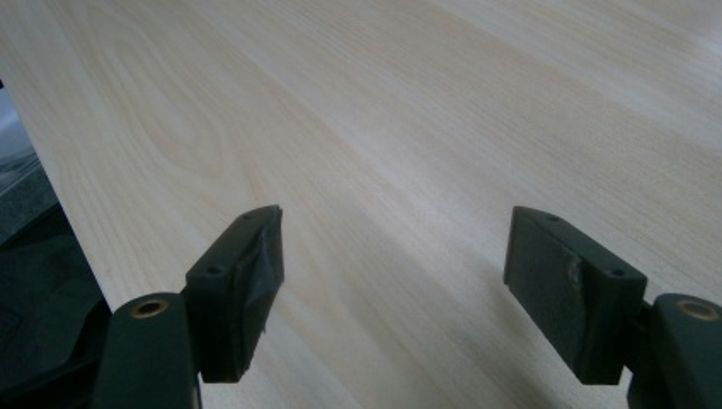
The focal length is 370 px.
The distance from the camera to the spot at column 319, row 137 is 15.6cm.
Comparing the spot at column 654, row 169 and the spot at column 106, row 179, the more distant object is the spot at column 106, row 179.
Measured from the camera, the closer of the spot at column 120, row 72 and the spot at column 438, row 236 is the spot at column 438, row 236.
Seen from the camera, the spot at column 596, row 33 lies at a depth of 15.3cm.
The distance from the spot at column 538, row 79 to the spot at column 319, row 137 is 9.2cm.
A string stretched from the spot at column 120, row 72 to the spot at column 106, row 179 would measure 7.0cm.
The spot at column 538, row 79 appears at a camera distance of 14.8cm.
